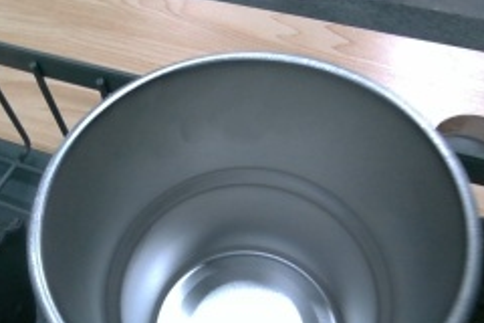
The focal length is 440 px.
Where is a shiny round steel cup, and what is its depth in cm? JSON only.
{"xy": [255, 233], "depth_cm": 12.7}
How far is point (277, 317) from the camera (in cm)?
12.5
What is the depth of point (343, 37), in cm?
30.1
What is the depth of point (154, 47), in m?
0.308
